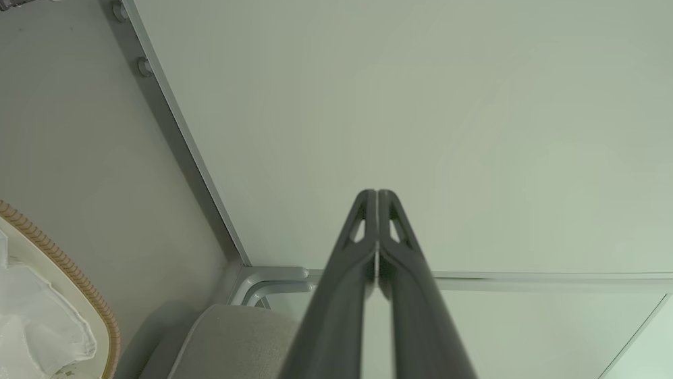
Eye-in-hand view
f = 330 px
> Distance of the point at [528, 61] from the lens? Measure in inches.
Approximately 18.7 in
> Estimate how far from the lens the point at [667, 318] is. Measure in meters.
Approximately 0.743 m
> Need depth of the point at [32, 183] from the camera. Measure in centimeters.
Approximately 46.0 cm
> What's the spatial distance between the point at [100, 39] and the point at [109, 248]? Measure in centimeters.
Approximately 35.0 cm
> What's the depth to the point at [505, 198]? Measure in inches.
Approximately 25.3 in
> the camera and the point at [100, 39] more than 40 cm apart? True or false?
True
